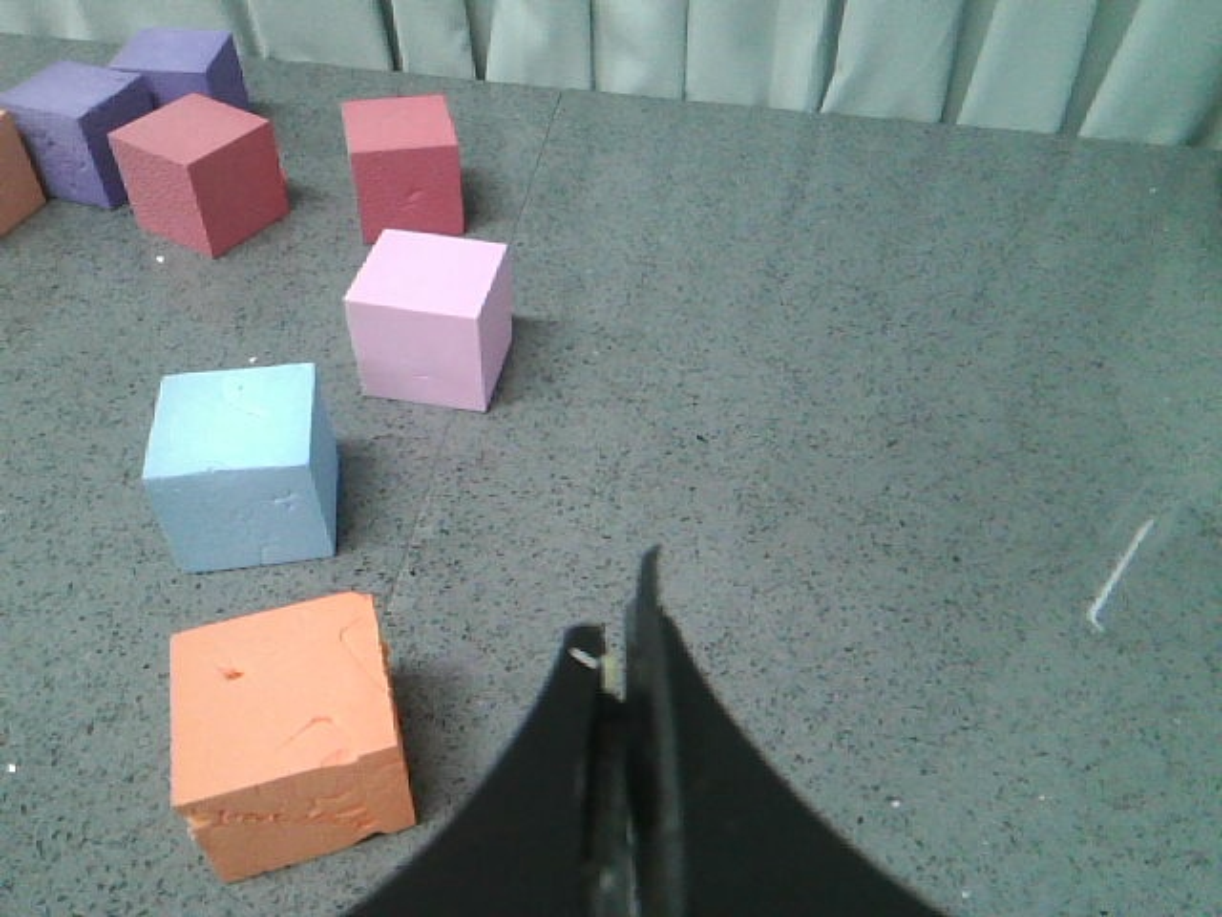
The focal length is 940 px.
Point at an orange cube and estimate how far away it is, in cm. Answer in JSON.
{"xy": [287, 753], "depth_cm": 27.7}
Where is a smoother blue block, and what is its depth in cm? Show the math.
Pixel: (65, 109)
Edges: (55, 195), (84, 66)
Apparent size = sqrt((84 - 55)**2 + (195 - 66)**2) = 132 px
Physical size ~ 7.7 cm
Depth = focal length * physical size / apparent size = 940 * 7.7 / 132 = 54.8 cm
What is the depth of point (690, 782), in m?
0.08
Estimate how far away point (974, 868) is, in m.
0.32
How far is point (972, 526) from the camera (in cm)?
42.8
